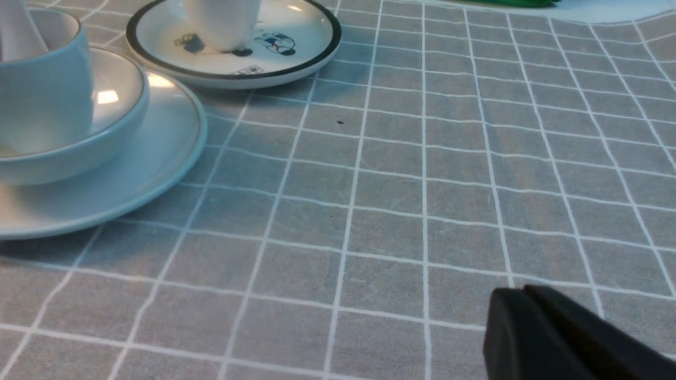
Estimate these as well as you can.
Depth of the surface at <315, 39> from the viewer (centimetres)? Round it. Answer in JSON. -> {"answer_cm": 47}
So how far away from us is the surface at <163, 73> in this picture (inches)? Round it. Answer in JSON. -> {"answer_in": 15}
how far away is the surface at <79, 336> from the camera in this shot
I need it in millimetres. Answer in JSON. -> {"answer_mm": 239}
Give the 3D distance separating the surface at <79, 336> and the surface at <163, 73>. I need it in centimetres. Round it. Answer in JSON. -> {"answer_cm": 23}
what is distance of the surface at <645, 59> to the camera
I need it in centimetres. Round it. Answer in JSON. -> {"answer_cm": 52}
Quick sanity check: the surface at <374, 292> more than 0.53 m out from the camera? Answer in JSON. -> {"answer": false}
